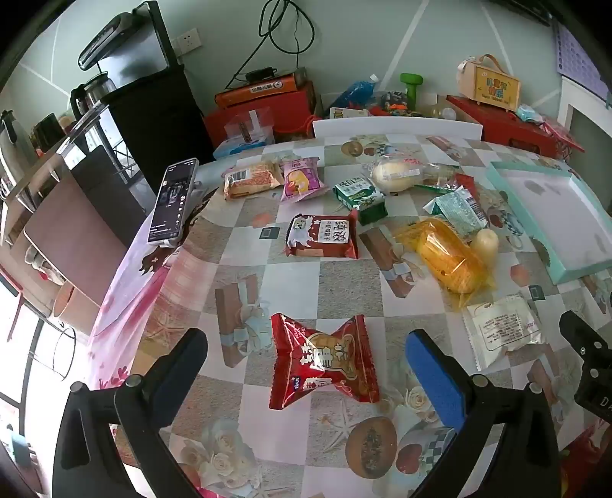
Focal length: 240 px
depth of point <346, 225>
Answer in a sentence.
Point <346, 225> is at a depth of 241 mm.
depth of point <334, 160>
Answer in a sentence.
Point <334, 160> is at a depth of 373 mm.
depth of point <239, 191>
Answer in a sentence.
Point <239, 191> is at a depth of 343 mm.
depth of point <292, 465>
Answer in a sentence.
Point <292, 465> is at a depth of 133 mm.
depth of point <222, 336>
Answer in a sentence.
Point <222, 336> is at a depth of 215 mm.
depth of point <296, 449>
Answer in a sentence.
Point <296, 449> is at a depth of 142 mm.
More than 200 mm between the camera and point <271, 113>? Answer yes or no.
yes
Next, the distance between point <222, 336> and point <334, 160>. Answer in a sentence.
Taking depth into account, point <222, 336> and point <334, 160> are 322 mm apart.
